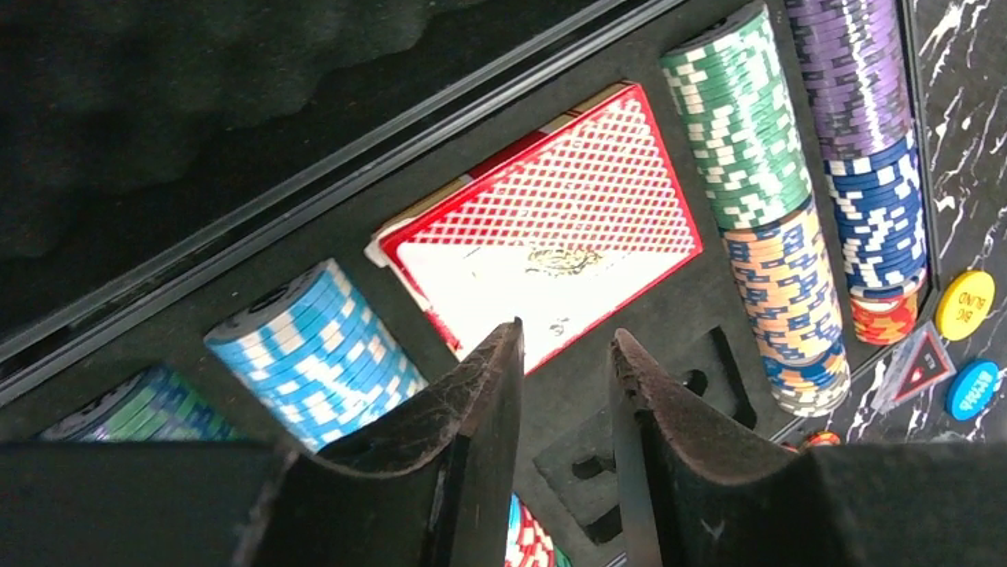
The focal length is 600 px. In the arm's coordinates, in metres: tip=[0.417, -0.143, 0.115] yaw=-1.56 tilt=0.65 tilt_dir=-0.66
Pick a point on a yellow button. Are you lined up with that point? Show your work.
Yellow button: at (967, 301)
Spot straight below the gripper: (510, 277)
Error right in the picture: about 0.341 m
Error up in the picture: about -0.099 m
Picture right, in the arm's axes = (cos(yaw), sin(yaw)) = (cos(-1.56), sin(-1.56)) = (0.011, -1.000)
Picture up, in the arm's axes = (-sin(yaw), cos(yaw)) = (1.000, 0.011)
Move = error right * picture right + error up * picture up = 0.341 * (0.011, -1.000) + (-0.099) * (1.000, 0.011) = (-0.095, -0.342) m
Goal = tip + move = (0.417, -0.143) + (-0.095, -0.342) = (0.322, -0.485) m
Length of the move = sqrt((-0.095)^2 + (-0.342)^2) = 0.355 m
Lined up (within 0.02 m)? 0.355 >= 0.02, so no
